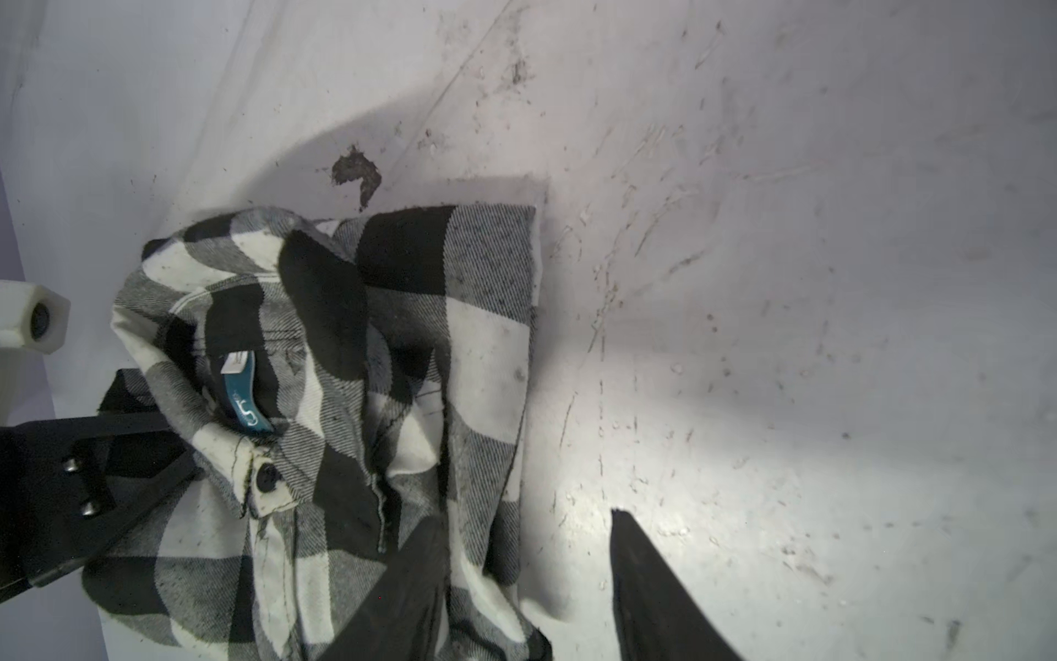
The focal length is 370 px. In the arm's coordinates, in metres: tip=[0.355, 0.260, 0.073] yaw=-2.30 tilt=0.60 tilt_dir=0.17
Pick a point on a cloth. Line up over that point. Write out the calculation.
Cloth: pixel (380, 310)
Spot straight below the gripper: (585, 449)
Error right in the picture ≈ -0.072 m
Error up in the picture ≈ 0.049 m
Picture right, in the arm's axes = (cos(yaw), sin(yaw)) = (cos(-2.30), sin(-2.30)) = (-0.666, -0.746)
Picture up, in the arm's axes = (-sin(yaw), cos(yaw)) = (0.746, -0.666)
Move = error right × picture right + error up × picture up = -0.072 × (-0.666, -0.746) + 0.049 × (0.746, -0.666) = (0.085, 0.021) m
Goal = tip + move = (0.355, 0.260) + (0.085, 0.021) = (0.440, 0.281) m
Length of the move = √(0.085² + 0.021²) = 0.088 m
Already lined up (within 0.02 m)? 0.088 ≥ 0.02, so no
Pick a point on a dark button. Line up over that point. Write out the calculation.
Dark button: pixel (269, 476)
Spot straight below the gripper: (585, 449)
Error right in the picture ≈ -0.129 m
Error up in the picture ≈ -0.020 m
Picture right, in the arm's axes = (cos(yaw), sin(yaw)) = (cos(-2.30), sin(-2.30)) = (-0.666, -0.746)
Picture up, in the arm's axes = (-sin(yaw), cos(yaw)) = (0.746, -0.666)
Move = error right × picture right + error up × picture up = -0.129 × (-0.666, -0.746) + (-0.020) × (0.746, -0.666) = (0.071, 0.110) m
Goal = tip + move = (0.355, 0.260) + (0.071, 0.110) = (0.426, 0.370) m
Length of the move = √(0.071² + 0.110²) = 0.131 m
Already lined up (within 0.02 m)? 0.131 ≥ 0.02, so no
